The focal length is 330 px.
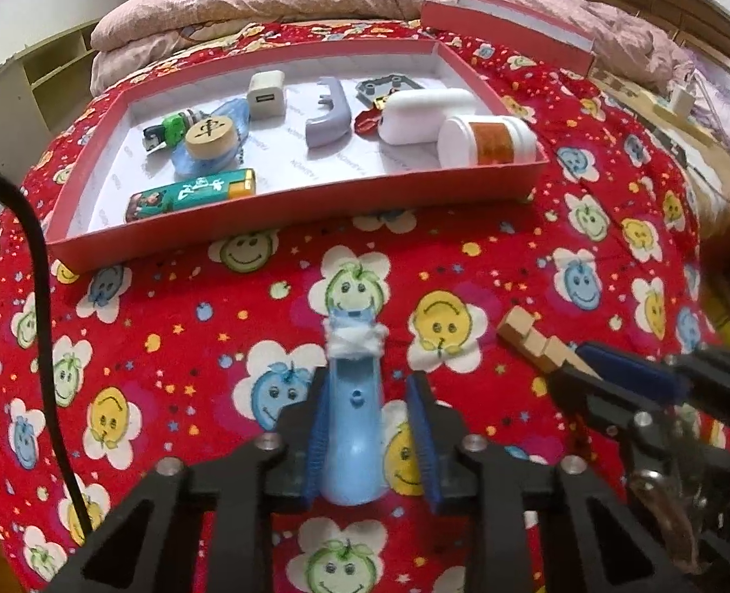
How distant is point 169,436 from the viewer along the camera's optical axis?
11.2 cm

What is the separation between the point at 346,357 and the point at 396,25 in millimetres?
571

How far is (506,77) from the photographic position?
250mm

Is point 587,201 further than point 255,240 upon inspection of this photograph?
Yes

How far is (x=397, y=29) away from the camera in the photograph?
39.8cm

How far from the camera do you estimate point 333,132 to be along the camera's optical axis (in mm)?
177

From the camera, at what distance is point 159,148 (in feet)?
0.61

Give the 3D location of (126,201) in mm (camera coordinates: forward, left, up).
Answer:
(164, 152, 60)

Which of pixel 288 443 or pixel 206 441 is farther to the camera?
pixel 206 441

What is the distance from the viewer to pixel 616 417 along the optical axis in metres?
0.09

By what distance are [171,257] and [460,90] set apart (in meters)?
0.18

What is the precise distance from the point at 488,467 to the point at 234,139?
195 millimetres

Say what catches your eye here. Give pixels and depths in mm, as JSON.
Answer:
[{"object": "wooden disc", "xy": [210, 133], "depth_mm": 155}, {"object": "green lighter", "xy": [191, 194], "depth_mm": 153}, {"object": "grey handle", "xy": [329, 114], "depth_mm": 174}, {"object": "light blue plastic handle", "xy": [352, 428], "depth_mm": 105}, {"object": "red tray", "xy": [294, 206], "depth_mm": 141}, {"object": "white charger", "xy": [266, 95], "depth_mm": 185}]

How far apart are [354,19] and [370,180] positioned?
0.74 meters

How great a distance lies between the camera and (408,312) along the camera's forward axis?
0.462 ft

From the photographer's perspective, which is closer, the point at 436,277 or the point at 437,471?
the point at 437,471

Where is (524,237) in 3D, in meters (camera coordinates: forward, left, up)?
(0.164, -0.087, 0.032)

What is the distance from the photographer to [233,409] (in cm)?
11.9
